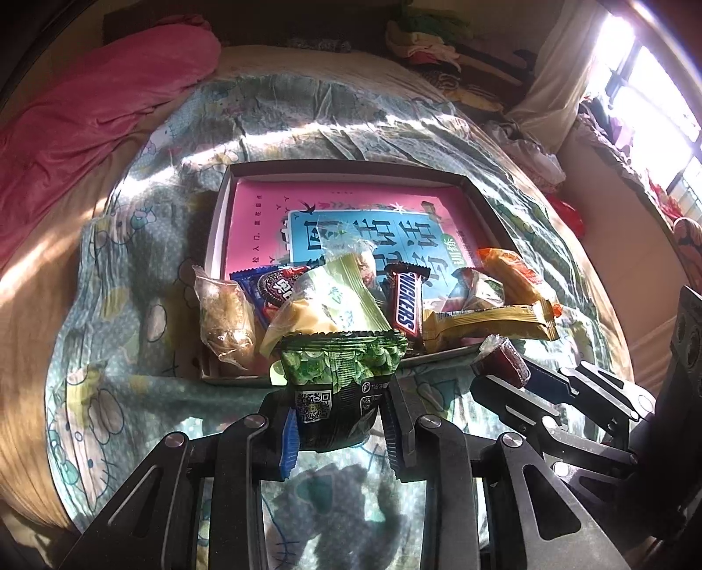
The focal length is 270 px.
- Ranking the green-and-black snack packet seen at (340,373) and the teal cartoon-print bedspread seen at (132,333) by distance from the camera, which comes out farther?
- The teal cartoon-print bedspread
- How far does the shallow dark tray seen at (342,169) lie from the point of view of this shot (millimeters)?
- 284 millimeters
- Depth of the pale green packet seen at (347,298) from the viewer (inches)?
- 7.2 inches
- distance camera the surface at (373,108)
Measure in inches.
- 16.9 inches
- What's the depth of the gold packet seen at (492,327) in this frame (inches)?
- 7.1 inches
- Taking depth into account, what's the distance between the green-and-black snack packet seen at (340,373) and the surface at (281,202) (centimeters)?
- 22.0 centimeters
